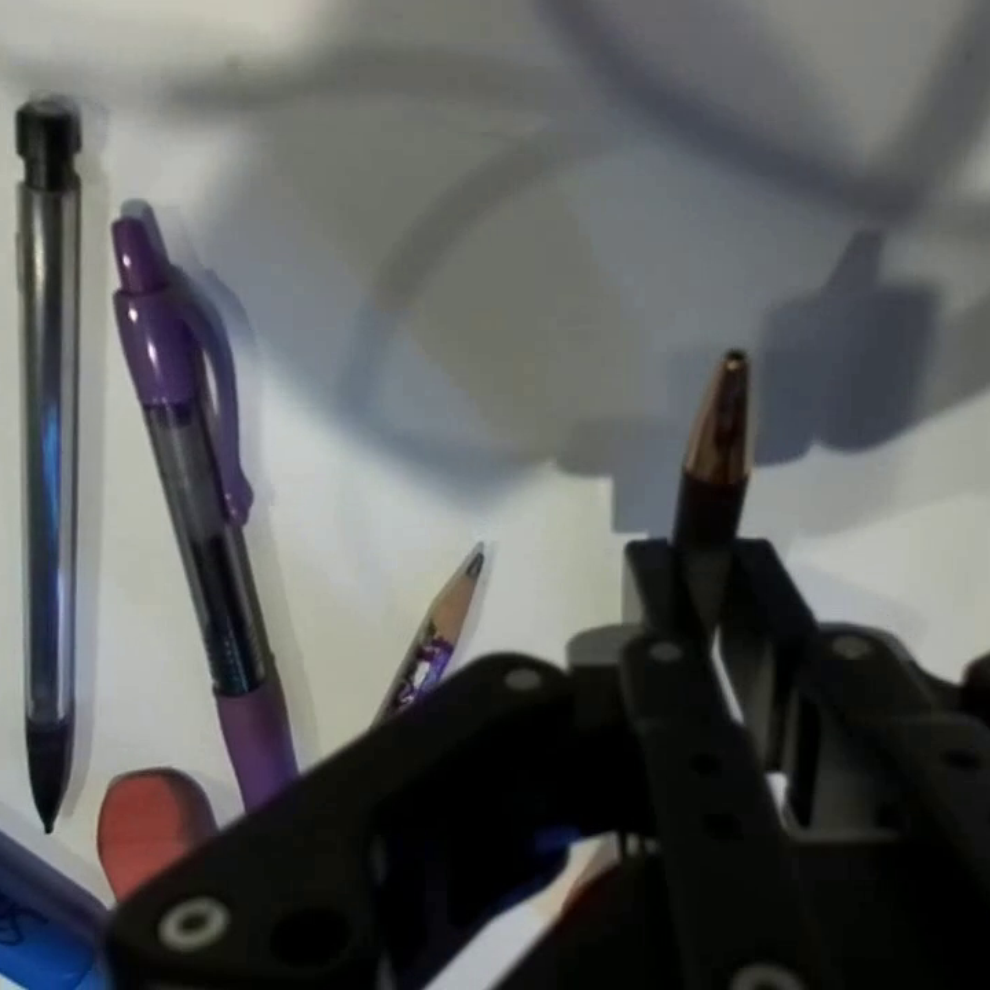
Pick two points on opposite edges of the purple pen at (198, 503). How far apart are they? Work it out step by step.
Physical size: about 1.4 cm
Edges: (168, 511), (249, 490)
Size in the image = sqrt((249 - 168)^2 + (511 - 490)^2) = 84 px
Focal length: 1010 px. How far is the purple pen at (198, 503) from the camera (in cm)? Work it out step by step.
Depth = focal length * physical size / size in the image = 1010 * 1.4 / 84 = 16.8 cm
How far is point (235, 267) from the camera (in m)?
0.165
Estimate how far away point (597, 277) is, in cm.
17.1
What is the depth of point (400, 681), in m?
0.200
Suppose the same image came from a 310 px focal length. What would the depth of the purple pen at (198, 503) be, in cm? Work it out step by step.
Depth = focal length * physical size / size in the image = 310 * 1.4 / 84 = 5.2 cm
